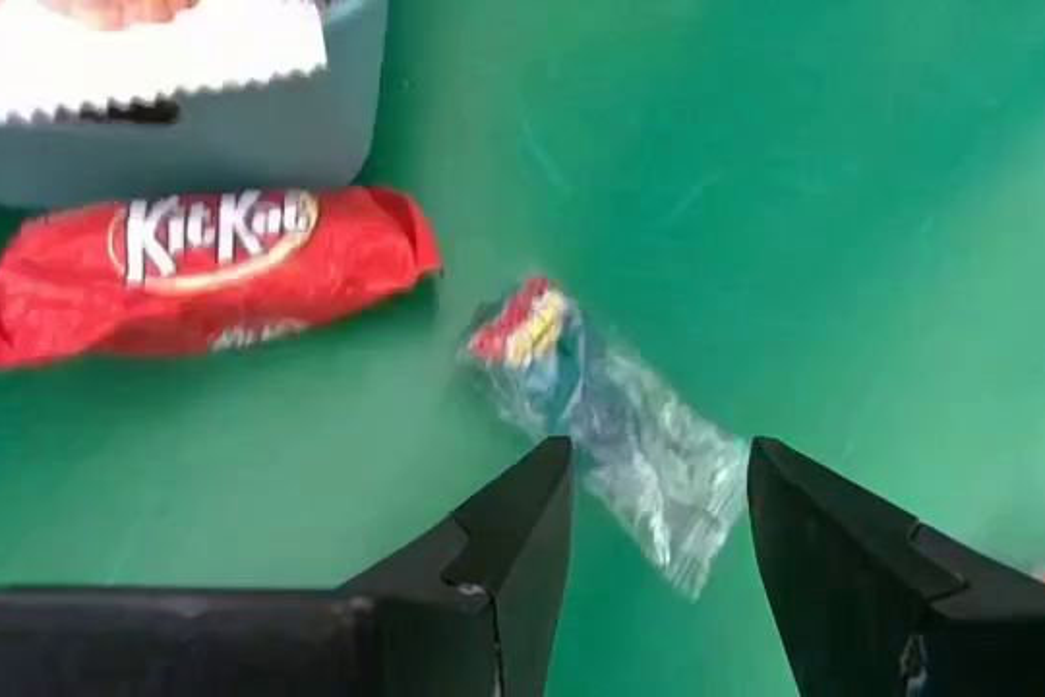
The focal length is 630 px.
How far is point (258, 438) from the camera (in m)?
0.124
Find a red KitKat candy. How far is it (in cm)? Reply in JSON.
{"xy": [194, 262], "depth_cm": 10.9}
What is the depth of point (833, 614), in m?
0.073
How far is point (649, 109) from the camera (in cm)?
18.4
